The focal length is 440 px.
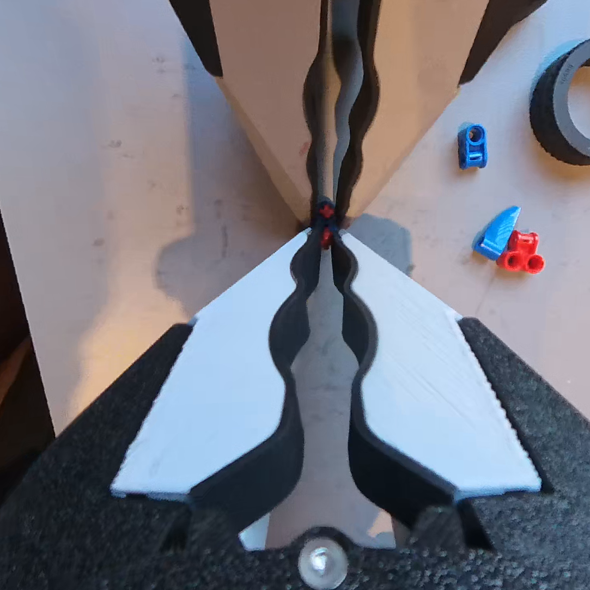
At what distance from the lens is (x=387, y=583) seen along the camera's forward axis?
5.0cm

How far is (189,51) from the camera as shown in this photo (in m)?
0.15

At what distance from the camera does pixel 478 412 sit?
0.244 feet

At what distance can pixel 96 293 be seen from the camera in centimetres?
16.9

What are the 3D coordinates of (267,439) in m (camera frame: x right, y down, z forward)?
(-0.004, 0.023, 0.071)

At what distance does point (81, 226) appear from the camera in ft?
0.54

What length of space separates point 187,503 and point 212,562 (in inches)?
0.50

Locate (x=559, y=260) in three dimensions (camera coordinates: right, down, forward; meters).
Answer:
(0.105, -0.014, 0.166)

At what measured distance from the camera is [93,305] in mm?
170

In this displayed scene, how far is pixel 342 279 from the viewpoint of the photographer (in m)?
0.12

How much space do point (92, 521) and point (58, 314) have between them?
0.13m

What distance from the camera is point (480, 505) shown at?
61 millimetres

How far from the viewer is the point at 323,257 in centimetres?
16.5

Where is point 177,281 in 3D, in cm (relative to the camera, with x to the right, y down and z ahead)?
(-4.3, -0.5, 16.8)
